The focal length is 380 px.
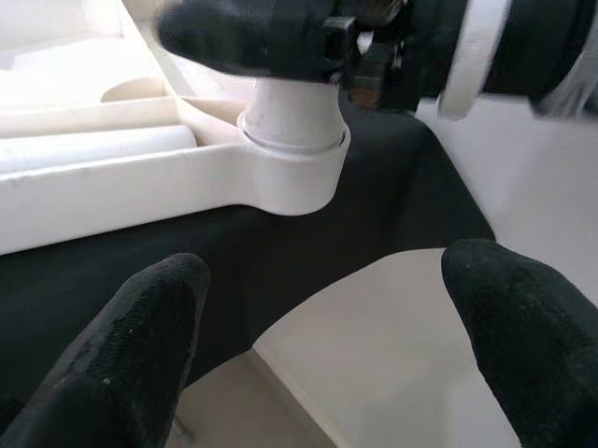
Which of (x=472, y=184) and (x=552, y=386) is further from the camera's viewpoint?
(x=472, y=184)

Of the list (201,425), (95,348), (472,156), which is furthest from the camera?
(201,425)

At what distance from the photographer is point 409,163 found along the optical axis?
12.08 inches

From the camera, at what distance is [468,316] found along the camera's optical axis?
0.090 meters

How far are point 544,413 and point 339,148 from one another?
0.145 metres

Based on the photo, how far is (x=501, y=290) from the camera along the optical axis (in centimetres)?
7.6

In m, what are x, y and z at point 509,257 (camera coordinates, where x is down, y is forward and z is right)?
(0.007, 0.081, 0.044)

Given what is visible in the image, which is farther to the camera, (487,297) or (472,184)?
(472,184)

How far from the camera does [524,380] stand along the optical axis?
0.228 feet

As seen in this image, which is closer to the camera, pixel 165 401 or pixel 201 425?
pixel 165 401

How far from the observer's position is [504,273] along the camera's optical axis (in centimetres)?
7.8

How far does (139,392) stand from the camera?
0.202 feet

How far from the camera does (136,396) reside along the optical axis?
0.061m

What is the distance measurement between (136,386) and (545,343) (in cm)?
6.9

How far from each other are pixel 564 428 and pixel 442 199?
277 millimetres

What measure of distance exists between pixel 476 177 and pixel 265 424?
0.774m

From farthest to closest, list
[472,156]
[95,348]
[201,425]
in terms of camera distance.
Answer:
[201,425], [472,156], [95,348]

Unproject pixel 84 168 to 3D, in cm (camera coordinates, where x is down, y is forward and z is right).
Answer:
(-2.3, 16.1, -9.3)

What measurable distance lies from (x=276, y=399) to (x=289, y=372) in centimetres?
8.2

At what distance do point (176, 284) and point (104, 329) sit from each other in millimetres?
19

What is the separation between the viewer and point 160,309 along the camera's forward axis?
74mm

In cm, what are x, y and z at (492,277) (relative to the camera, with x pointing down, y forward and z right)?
(1.1, 7.9, 4.0)

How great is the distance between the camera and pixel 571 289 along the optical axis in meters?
0.068
